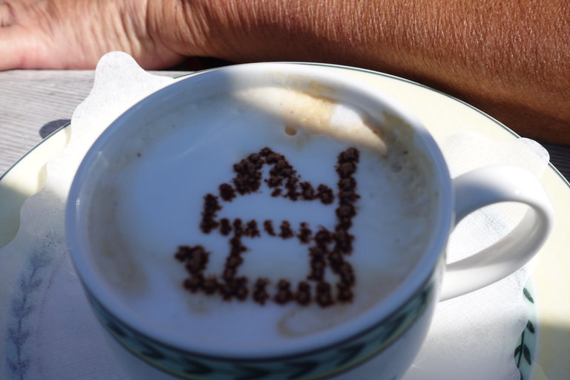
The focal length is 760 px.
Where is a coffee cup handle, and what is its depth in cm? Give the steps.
Position in the image: (508, 245)
Edge pixels: (467, 292), (522, 169)
Size in the image = sqrt((522 - 467)**2 + (292 - 169)**2) = 135 px
True size ~ 3.4 cm
Distance from the camera = focal length * true size / size in the image = 760 * 3.4 / 135 = 19.1 cm
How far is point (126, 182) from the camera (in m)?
0.212
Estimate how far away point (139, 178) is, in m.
0.215
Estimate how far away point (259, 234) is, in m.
0.200
